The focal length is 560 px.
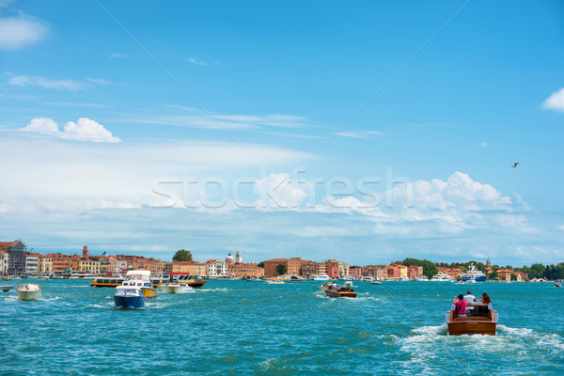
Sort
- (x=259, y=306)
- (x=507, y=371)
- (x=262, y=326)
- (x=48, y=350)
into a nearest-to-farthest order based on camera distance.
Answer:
1. (x=507, y=371)
2. (x=48, y=350)
3. (x=262, y=326)
4. (x=259, y=306)

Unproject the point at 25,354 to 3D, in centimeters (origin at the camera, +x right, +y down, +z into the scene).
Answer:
(-1295, 843, 2842)

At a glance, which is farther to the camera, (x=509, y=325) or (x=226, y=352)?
(x=509, y=325)

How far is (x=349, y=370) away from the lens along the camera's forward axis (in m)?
26.0

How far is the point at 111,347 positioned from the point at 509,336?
79.1 ft

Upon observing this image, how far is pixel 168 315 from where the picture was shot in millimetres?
51531

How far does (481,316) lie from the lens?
114ft

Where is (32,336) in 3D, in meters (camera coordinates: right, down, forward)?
(-15.39, 9.19, 34.69)

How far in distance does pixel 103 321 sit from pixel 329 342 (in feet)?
66.2

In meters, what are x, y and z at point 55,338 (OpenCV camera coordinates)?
(-13.67, 9.12, 34.00)

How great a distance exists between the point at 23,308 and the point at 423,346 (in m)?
41.1

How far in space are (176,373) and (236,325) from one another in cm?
1876

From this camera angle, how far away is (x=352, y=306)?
64562mm

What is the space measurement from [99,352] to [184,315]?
22.3 m

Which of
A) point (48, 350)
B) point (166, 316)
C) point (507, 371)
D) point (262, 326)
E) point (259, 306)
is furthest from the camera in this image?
point (259, 306)

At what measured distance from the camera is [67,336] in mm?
34969

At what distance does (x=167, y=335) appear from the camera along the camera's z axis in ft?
121

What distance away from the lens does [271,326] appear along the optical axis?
43000 millimetres

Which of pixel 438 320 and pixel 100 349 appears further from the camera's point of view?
pixel 438 320

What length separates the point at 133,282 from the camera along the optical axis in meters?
66.2

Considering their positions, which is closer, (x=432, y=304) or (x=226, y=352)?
(x=226, y=352)

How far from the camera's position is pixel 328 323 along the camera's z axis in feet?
147

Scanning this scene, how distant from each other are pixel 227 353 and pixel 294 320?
1904 cm
